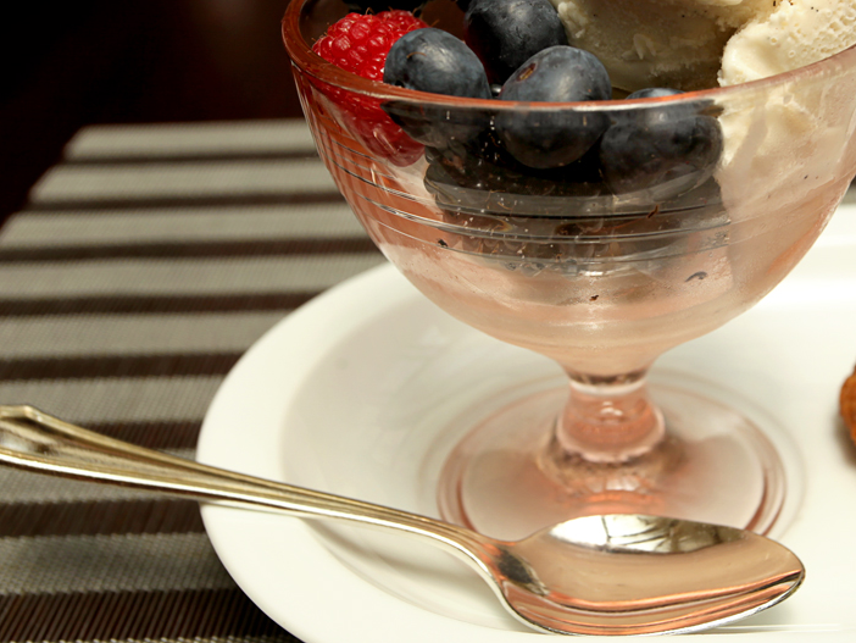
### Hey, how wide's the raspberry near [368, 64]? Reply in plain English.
A grasp on the raspberry near [368, 64] requires a jaw opening of about 2.3 cm.

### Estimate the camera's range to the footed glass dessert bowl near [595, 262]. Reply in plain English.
The camera sees the footed glass dessert bowl near [595, 262] at a depth of 25.6 cm.

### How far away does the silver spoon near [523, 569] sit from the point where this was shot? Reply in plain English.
The camera sees the silver spoon near [523, 569] at a depth of 27.3 cm.

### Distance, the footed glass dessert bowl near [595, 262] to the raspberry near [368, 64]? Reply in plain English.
The distance separating the footed glass dessert bowl near [595, 262] and the raspberry near [368, 64] is roughly 4.7 cm.

